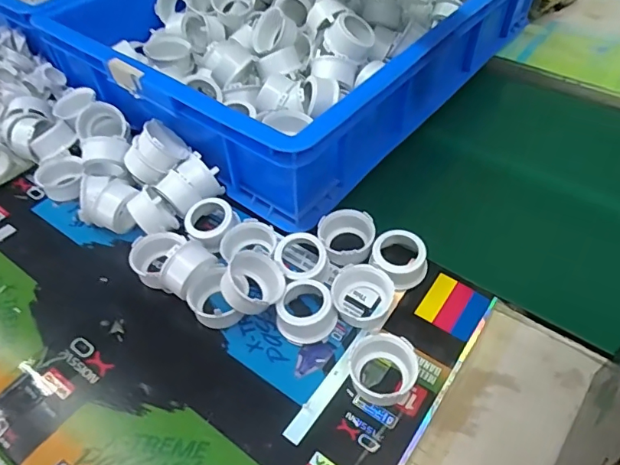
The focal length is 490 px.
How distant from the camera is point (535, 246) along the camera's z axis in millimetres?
755

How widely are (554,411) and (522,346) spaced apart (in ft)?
0.182

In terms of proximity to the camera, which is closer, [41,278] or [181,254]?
[181,254]

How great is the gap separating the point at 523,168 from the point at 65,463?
67.2 cm

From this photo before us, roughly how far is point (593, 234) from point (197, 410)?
2.039 feet

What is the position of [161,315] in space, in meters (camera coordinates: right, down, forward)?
(-0.139, 0.077, 0.454)

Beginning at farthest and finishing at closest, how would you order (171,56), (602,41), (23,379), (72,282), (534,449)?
(602,41) > (171,56) > (72,282) > (23,379) > (534,449)

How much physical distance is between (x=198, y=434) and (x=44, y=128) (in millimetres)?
402

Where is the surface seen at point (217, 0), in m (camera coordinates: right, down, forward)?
(-0.115, -0.289, 0.606)

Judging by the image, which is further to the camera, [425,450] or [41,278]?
[41,278]

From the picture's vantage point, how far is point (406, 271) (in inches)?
17.13

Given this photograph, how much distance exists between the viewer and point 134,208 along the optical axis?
1.575 ft

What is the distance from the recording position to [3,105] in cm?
59.4

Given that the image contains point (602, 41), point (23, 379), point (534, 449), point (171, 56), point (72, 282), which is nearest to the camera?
point (534, 449)

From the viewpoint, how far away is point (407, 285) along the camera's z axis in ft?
1.455

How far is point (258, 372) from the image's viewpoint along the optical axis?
0.408m

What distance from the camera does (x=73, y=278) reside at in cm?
47.5

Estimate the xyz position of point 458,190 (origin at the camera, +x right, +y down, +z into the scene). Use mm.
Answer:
(228, -65, 749)

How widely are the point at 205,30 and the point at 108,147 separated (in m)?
0.193

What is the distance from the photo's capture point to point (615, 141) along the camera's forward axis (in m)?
0.667

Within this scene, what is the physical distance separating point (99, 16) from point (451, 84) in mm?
471

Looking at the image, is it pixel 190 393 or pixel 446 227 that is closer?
pixel 190 393

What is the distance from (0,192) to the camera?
0.555 meters
